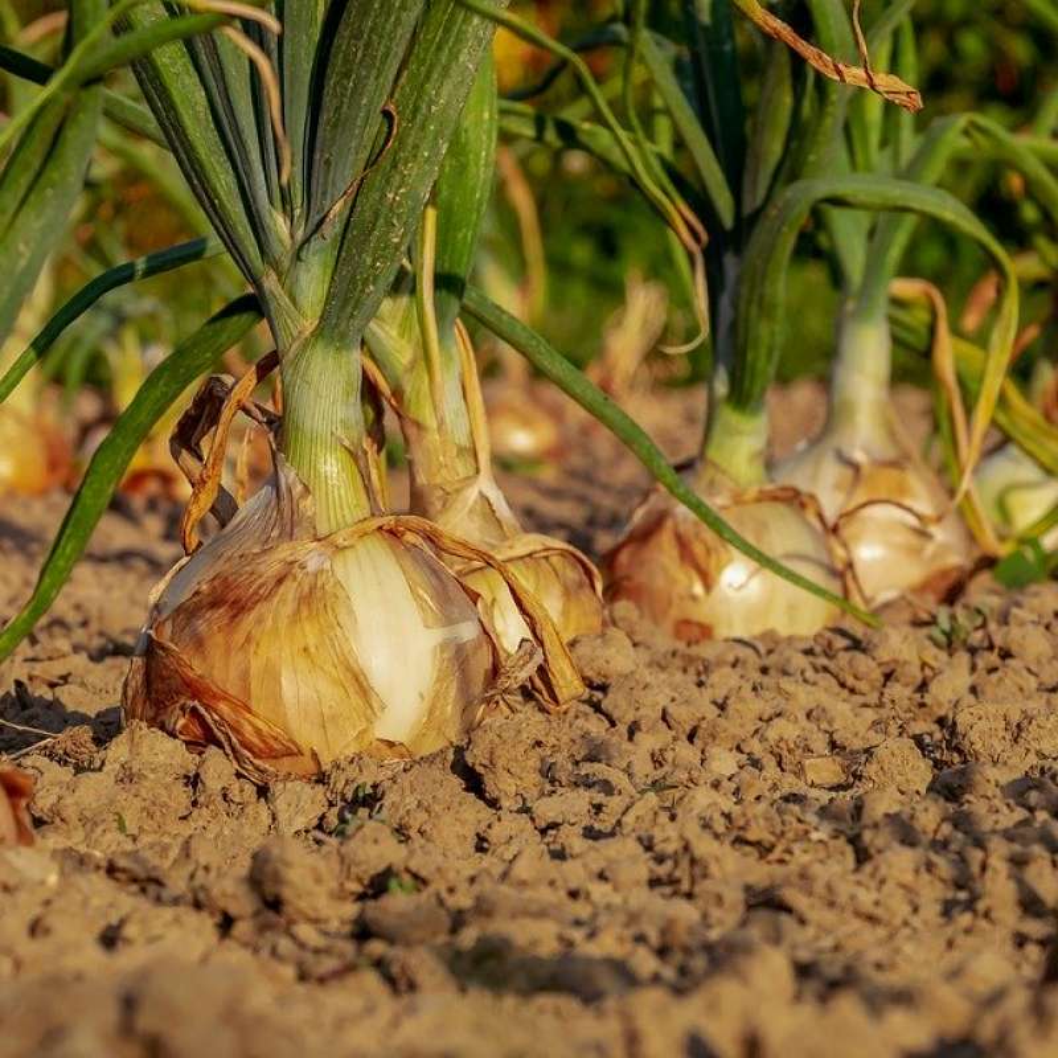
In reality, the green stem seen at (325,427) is 2.0 centimetres wide.
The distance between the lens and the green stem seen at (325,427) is 70.5 centimetres.
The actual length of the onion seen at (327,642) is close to 10.0 centimetres.
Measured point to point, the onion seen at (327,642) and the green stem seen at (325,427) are 5.7 centimetres apart.
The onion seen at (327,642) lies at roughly 67.9 centimetres from the camera.
